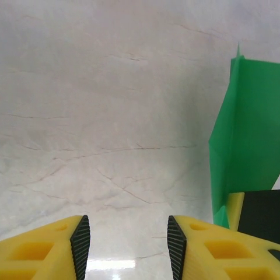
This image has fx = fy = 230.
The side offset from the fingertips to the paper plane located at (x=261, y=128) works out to 110 millimeters right.
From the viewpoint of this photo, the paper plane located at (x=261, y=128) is 187 millimeters away.
